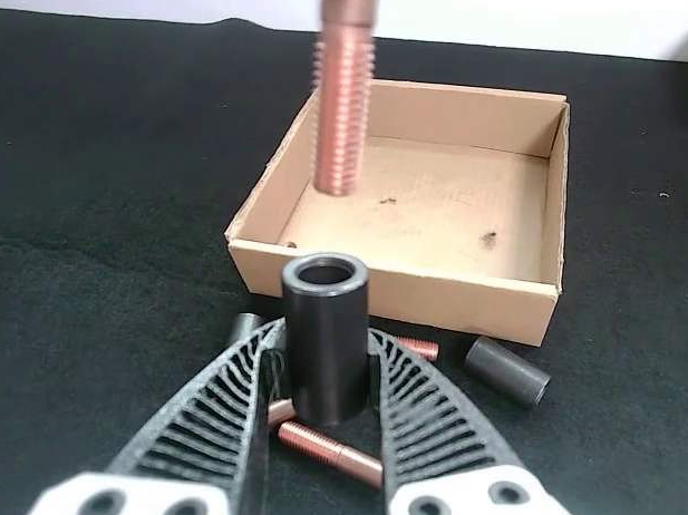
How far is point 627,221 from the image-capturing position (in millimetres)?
320

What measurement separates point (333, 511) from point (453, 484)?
0.524 feet

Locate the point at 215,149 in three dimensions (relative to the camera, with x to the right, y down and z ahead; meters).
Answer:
(-0.106, -0.089, 0.421)

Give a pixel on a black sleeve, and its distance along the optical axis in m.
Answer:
(325,310), 0.112 m

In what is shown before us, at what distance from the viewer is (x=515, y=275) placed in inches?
11.84

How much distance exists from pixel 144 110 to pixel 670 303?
44.4cm

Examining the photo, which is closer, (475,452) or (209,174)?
(475,452)

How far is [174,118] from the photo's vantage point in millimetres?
459

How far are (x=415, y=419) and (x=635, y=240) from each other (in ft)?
0.899

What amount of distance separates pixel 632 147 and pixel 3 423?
435 mm

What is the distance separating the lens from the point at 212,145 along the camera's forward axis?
1.398ft

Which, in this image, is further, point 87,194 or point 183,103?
point 183,103

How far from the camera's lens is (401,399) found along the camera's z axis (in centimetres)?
10.3

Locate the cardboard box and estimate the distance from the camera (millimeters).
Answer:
[434, 294], 266 millimeters

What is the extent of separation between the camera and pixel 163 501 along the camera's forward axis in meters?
0.073

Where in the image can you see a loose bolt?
[328, 452]

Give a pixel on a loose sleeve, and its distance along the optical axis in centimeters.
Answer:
[509,372], 23.8 centimeters

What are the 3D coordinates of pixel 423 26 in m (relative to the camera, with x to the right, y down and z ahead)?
(0.080, -0.233, 0.507)

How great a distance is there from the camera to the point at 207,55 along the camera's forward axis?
1.775 ft

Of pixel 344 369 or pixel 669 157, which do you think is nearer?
pixel 344 369

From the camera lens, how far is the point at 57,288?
0.325 meters
